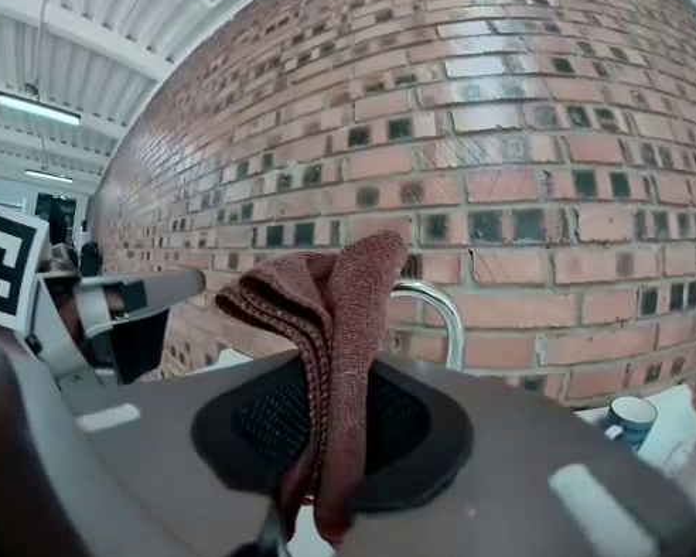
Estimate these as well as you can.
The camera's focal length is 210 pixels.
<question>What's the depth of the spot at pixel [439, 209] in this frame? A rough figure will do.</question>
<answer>30 centimetres</answer>
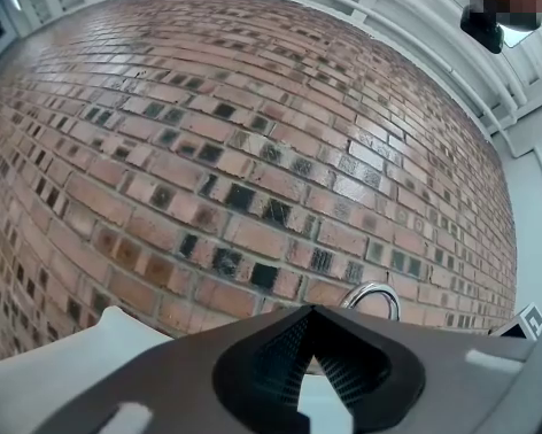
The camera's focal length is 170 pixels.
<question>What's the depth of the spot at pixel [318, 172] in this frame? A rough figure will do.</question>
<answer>37 centimetres</answer>
